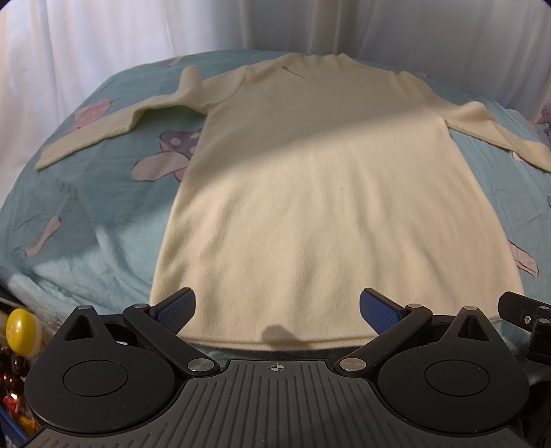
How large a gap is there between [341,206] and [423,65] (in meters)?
0.609

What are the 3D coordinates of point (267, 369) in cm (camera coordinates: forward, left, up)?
(6.0, 0.2, -3.7)

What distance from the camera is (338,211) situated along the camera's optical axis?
24.6 centimetres

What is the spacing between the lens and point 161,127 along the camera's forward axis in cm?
35.4

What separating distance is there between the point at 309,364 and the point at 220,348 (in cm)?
13.9

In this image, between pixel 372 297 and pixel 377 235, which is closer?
pixel 372 297

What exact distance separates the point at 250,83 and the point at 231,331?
394mm

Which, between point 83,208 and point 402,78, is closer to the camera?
point 83,208

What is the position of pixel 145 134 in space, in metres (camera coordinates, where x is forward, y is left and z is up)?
(0.347, 0.205, 0.142)

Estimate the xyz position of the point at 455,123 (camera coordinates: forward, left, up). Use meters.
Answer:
(0.341, -0.304, 0.176)

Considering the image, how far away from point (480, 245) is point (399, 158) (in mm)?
144

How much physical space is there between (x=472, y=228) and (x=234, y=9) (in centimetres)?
65.6

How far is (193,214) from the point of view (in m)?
0.248

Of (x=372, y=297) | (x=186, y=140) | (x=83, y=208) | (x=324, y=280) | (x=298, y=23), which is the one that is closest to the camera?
(x=372, y=297)

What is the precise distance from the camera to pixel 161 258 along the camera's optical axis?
211mm

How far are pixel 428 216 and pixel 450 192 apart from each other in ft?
0.203

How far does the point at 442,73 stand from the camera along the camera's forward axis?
0.525m

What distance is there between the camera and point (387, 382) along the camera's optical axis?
0.052 m

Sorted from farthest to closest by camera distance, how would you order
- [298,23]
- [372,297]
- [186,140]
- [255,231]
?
[298,23] > [186,140] > [255,231] > [372,297]

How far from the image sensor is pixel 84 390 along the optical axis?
40mm

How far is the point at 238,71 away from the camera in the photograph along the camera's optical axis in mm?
428

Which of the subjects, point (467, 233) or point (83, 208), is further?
point (83, 208)

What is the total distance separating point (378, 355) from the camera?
2.53 inches
